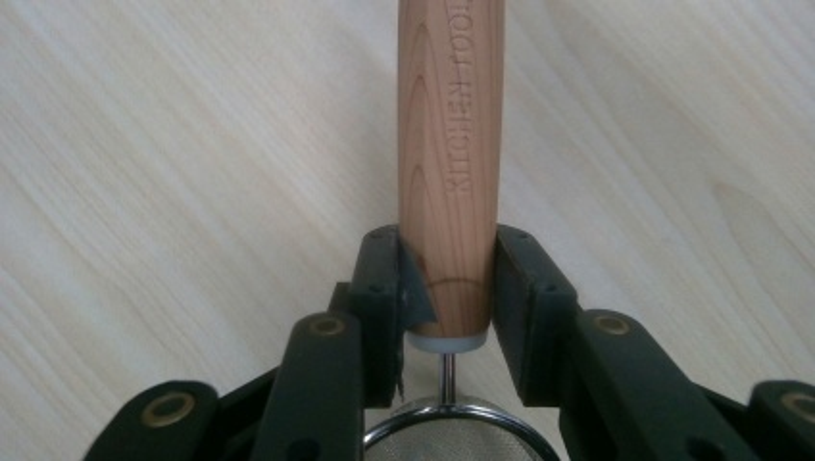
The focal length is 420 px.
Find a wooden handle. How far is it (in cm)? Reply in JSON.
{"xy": [450, 29], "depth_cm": 8.1}
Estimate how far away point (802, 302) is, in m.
0.15
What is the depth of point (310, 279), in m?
0.14
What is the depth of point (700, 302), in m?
0.15
